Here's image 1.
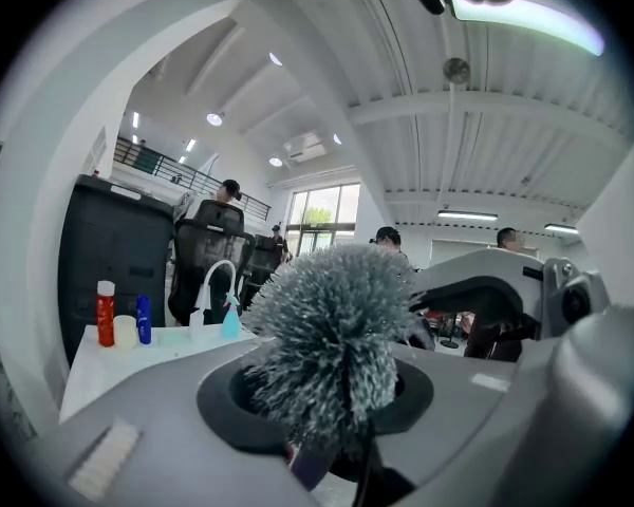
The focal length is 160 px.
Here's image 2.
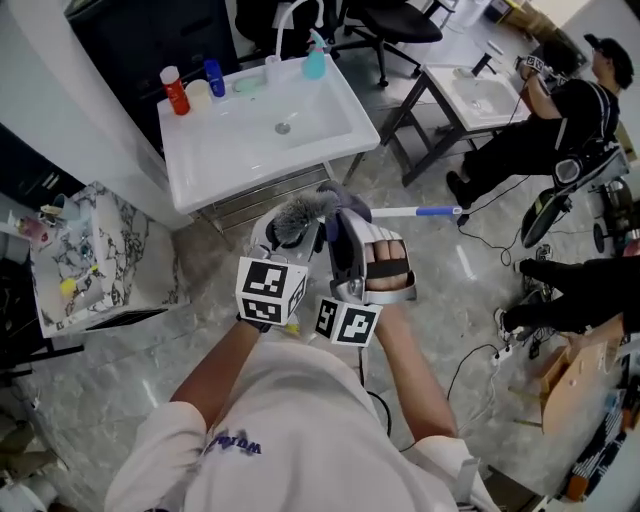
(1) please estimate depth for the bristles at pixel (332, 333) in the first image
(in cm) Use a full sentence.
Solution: The camera is separated from the bristles at pixel (332, 333) in the first image by 6 centimetres.
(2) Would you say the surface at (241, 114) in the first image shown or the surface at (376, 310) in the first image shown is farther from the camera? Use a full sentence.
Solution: From the camera's viewpoint, the farther of the surface at (241, 114) in the first image shown and the surface at (376, 310) in the first image shown is the surface at (241, 114) in the first image shown.
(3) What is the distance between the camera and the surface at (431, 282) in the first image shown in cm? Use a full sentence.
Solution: From the lens, the surface at (431, 282) in the first image shown is about 9 centimetres away.
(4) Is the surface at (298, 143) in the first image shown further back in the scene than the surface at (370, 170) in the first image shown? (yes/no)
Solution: Yes.
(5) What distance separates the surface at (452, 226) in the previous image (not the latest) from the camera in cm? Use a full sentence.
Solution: The depth at the surface at (452, 226) in the previous image (not the latest) is 382 centimetres.
